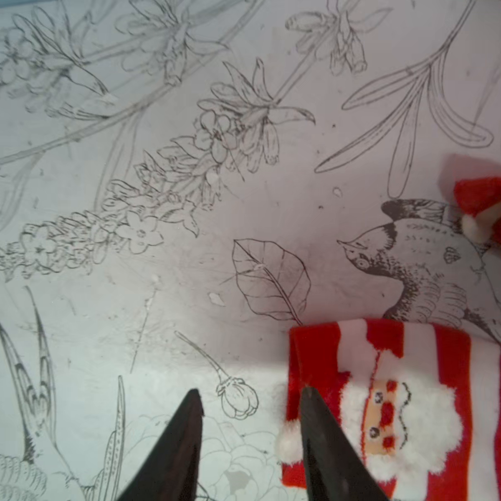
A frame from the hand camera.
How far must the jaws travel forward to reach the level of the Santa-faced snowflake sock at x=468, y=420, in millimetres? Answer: Around 24 millimetres forward.
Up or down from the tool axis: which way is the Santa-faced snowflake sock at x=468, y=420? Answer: It's down.
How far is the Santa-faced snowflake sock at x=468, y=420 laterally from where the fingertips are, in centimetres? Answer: Looks like 10.3 centimetres right.
